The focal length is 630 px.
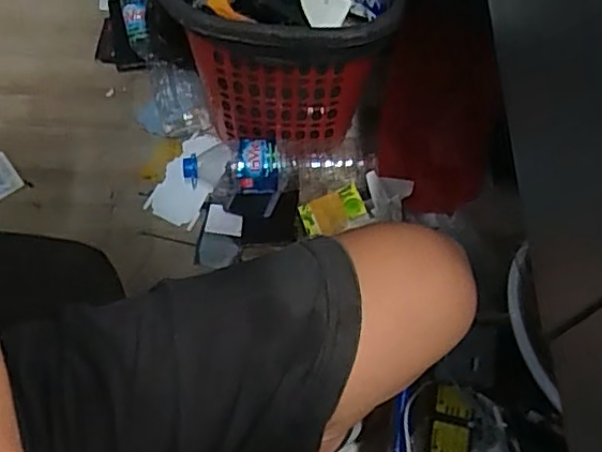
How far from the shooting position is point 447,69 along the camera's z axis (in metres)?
0.800

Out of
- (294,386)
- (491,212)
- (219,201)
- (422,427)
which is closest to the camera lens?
(294,386)

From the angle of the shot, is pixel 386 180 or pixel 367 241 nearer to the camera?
pixel 367 241

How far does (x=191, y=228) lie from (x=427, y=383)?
0.478m

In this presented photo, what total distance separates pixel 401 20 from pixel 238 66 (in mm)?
212

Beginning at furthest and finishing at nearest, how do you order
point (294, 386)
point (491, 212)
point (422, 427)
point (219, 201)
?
point (219, 201) → point (491, 212) → point (422, 427) → point (294, 386)

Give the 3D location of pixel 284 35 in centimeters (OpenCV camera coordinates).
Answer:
(-1.9, -22.0, 72.8)

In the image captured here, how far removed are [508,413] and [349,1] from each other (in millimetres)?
532

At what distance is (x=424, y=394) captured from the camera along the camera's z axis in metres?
0.690

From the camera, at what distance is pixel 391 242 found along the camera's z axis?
18.01 inches

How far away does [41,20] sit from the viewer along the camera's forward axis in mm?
1164

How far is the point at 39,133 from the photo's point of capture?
1.080 metres

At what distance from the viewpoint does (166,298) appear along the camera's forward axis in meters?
0.451

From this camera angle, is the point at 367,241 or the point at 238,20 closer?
the point at 367,241

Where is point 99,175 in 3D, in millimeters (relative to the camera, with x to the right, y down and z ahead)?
(-333, -84, 1037)

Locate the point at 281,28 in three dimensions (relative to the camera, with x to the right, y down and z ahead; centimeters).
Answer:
(-2.3, -22.8, 72.6)

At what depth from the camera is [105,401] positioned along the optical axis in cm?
40.6

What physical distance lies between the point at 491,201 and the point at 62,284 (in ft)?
1.993

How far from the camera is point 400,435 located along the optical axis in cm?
66.0

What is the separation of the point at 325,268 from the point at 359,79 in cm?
45.8

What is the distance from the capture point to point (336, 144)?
1.014 meters

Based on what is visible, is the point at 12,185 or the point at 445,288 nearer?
the point at 445,288

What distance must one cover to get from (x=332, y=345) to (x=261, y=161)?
56.5 cm
